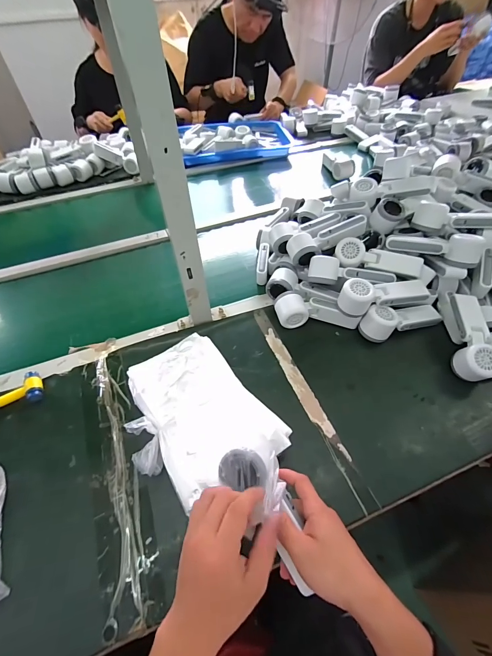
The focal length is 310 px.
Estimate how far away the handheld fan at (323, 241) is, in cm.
65.5
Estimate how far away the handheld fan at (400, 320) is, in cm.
60.1
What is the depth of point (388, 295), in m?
0.56
